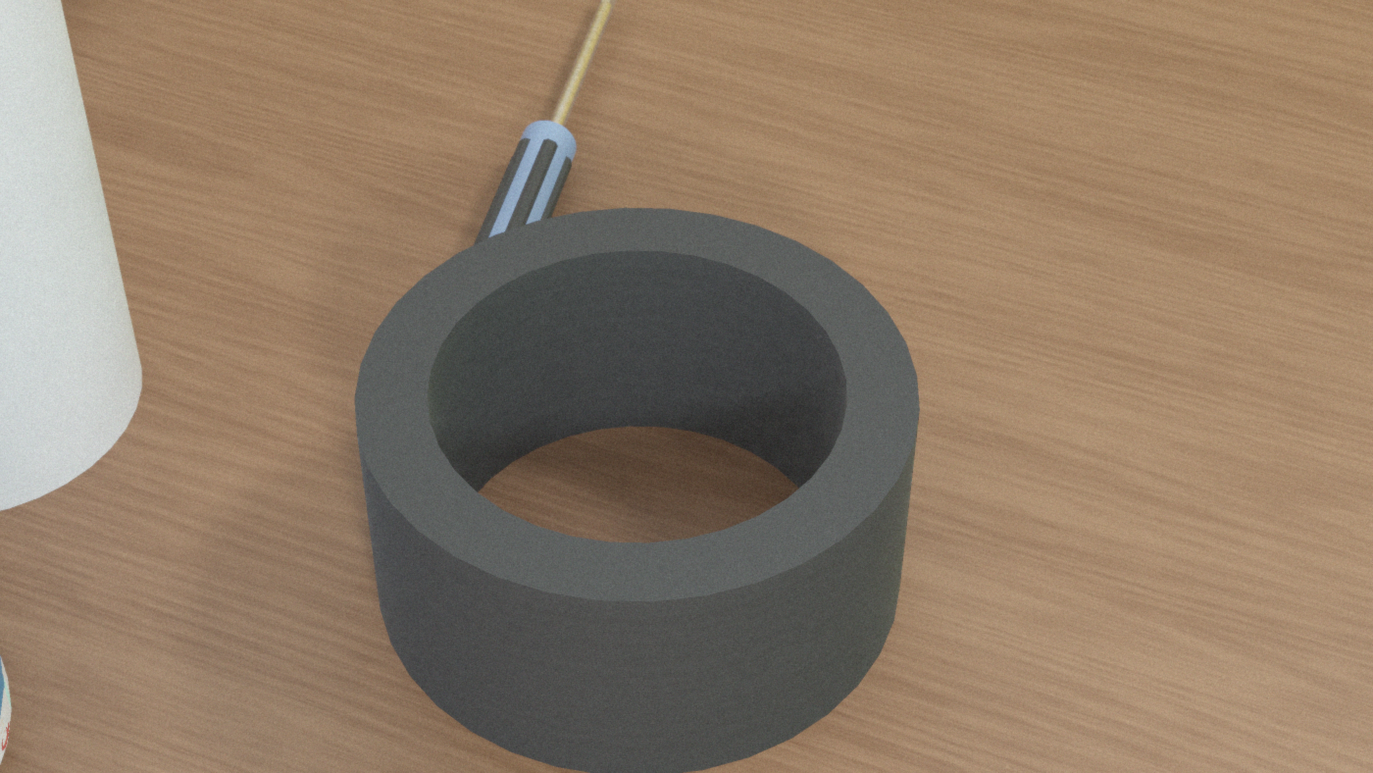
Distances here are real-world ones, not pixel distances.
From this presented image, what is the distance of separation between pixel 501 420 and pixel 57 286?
0.089 meters

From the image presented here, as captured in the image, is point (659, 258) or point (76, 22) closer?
point (659, 258)

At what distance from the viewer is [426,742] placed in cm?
41.1

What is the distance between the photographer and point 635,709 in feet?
1.289

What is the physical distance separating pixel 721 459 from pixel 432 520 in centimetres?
9.3

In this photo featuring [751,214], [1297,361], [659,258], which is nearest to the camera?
[659,258]

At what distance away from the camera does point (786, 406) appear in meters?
0.447

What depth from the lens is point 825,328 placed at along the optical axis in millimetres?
421

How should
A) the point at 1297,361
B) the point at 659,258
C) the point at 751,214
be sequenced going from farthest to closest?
the point at 751,214, the point at 1297,361, the point at 659,258

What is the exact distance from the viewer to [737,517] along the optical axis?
1.483ft

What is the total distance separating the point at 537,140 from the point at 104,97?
4.47 inches

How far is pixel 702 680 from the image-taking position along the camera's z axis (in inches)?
15.32

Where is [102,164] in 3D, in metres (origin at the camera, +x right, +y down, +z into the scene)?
(-0.137, -0.052, 0.532)

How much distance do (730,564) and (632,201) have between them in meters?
0.163

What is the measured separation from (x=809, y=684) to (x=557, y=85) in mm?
204

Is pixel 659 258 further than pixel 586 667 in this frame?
Yes

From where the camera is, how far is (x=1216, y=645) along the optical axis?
429 mm

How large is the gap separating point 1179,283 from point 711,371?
0.384ft

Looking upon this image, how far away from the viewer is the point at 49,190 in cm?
41.8

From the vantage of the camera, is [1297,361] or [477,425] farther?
[1297,361]

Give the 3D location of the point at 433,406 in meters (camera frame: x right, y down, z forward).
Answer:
(-0.047, 0.004, 0.418)

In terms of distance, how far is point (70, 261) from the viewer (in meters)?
0.431

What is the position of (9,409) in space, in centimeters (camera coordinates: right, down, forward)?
(-13.1, 0.4, 43.6)
